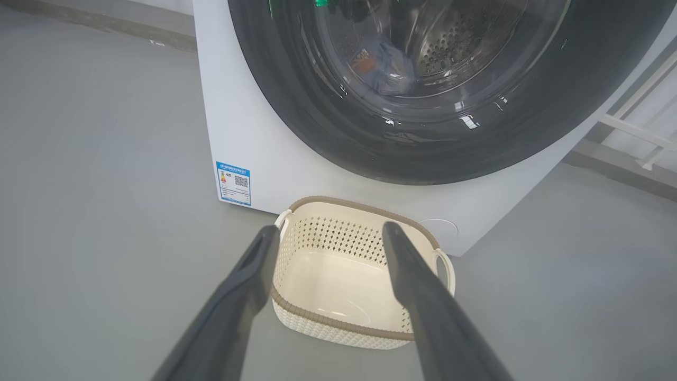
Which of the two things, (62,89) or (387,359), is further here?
(62,89)

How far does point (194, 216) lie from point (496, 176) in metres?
0.594

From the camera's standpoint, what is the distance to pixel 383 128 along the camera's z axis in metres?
0.385

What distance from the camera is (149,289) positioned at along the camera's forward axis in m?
0.433

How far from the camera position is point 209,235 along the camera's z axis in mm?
529

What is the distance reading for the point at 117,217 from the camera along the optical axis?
19.97 inches

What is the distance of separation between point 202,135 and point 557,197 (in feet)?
3.944

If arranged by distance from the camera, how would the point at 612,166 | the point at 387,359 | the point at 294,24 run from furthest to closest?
the point at 612,166
the point at 387,359
the point at 294,24

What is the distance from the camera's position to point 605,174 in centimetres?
116.0

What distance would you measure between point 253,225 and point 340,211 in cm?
20.6

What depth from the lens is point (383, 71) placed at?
373mm

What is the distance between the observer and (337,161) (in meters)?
0.415

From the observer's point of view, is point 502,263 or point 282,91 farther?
point 502,263

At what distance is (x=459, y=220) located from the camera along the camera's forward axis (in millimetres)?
521

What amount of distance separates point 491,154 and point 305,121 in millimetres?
267

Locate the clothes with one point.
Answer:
[388,60]

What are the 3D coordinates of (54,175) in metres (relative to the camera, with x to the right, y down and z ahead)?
(-0.606, -0.024, 0.527)

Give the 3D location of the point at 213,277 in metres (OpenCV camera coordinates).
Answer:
(-0.225, 0.166, 0.469)
